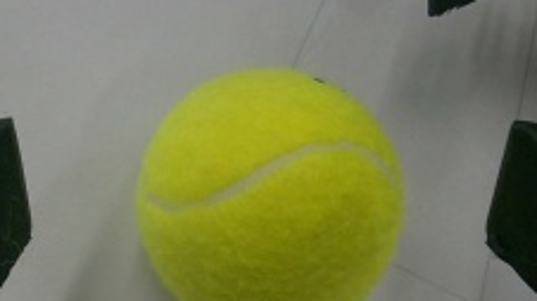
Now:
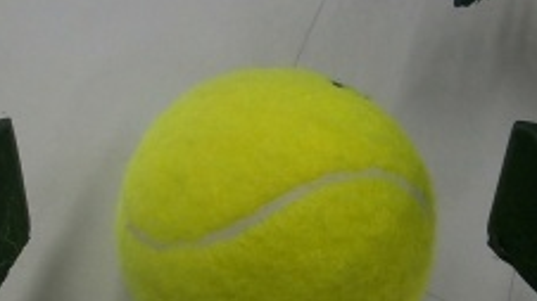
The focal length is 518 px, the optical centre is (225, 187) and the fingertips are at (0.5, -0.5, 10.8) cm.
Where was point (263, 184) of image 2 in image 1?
[256, 153]
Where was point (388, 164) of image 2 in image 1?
[358, 140]
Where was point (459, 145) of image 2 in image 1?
[439, 144]
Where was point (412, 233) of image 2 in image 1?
[378, 195]
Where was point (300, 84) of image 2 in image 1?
[288, 79]
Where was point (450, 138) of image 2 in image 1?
[430, 138]
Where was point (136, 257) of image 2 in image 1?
[155, 219]
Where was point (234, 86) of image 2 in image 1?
[233, 81]
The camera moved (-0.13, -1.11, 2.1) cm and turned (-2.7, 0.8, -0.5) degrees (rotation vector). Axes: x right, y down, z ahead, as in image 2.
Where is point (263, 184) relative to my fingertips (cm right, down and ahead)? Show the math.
In image 1: (256, 153)
Lens distortion: small
Corrected for the turn = (256, 153) rotated by (2.7, -0.8, 0.5) degrees = (249, 129)
Parallax in y = 129 - 184 = -55 px
Pixels from centre = 129 - 187 = -58 px
Depth = (focal length * move down - pixels from centre * move ahead) / parallax = (518 * (-1.11) - (-58) * 2.1) / (-55) = (-574.98 - (-121.8)) / (-55) = -453.18 / (-55) = 8.2 cm
Right of the camera = (x - centre x) * depth / focal length = (263 - 225) * 8.2 / 518 = 0.6 cm
Down from the camera = (y - centre y) * depth / focal length = (184 - 187) * 8.2 / 518 = 0.0 cm
Offset = (right, down, depth) - fingertips = (0.6, 0.0, 8.2) - (0.5, -0.5, 10.8) = (0.1, 0.5, -2.6) cm
Between the fingers? maybe
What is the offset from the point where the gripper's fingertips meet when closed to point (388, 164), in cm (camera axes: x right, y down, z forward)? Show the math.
In image 1: (358, 140)
Lens distortion: small
Corrected for the turn = (358, 140) rotated by (2.7, -0.8, 0.5) degrees = (352, 117)
Parallax in y = 117 - 164 = -47 px
Pixels from centre = 117 - 187 = -70 px
Depth = (focal length * move down - pixels from centre * move ahead) / parallax = (518 * (-1.11) - (-70) * 2.1) / (-47) = (-574.98 - (-147)) / (-47) = -427.98 / (-47) = 9.1 cm
Right of the camera = (x - centre x) * depth / focal length = (388 - 225) * 9.1 / 518 = 2.9 cm
Down from the camera = (y - centre y) * depth / focal length = (164 - 187) * 9.1 / 518 = -0.4 cm
Offset = (right, down, depth) - fingertips = (2.9, -0.4, 9.1) - (0.5, -0.5, 10.8) = (2.4, 0.1, -1.7) cm
Between the fingers? maybe
